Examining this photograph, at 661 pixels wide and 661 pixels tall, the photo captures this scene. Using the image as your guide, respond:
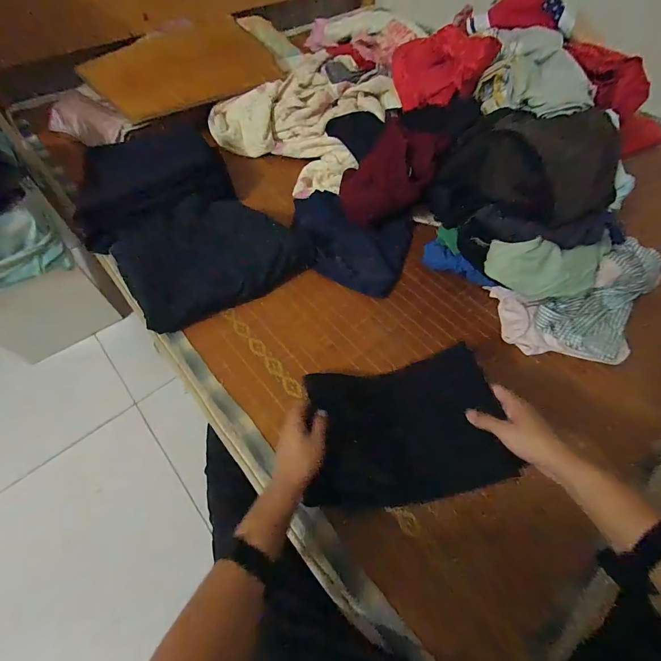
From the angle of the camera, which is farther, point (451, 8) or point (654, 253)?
point (451, 8)

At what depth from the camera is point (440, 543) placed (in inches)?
20.86

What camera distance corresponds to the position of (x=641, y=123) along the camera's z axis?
1.222 meters

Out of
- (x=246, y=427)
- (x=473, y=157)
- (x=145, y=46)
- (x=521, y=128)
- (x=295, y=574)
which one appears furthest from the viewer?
(x=145, y=46)

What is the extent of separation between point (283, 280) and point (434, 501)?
21.26 inches

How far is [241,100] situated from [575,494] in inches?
52.19

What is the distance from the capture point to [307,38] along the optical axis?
1531 mm

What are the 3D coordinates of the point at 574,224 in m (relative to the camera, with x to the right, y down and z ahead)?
(0.435, -0.189, 0.611)

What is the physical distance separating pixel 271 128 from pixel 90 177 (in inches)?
20.98

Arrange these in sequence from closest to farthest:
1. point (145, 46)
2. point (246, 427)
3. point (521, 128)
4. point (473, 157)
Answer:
point (246, 427) < point (473, 157) < point (521, 128) < point (145, 46)

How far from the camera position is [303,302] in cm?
77.5

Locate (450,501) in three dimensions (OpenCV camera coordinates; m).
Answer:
(0.193, 0.276, 0.553)

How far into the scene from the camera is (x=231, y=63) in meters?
1.161

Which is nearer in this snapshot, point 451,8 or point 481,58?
point 481,58

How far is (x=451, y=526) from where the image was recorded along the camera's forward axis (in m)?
0.537

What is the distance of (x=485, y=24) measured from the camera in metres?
1.043

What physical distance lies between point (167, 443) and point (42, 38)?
1504mm

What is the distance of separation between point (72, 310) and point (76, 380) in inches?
8.07

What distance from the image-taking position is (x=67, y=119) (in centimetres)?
107.1

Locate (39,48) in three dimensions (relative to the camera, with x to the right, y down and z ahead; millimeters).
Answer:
(-1040, -1007, 1225)

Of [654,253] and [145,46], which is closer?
[654,253]

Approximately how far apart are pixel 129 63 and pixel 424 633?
1486 millimetres

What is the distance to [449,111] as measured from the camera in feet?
3.000
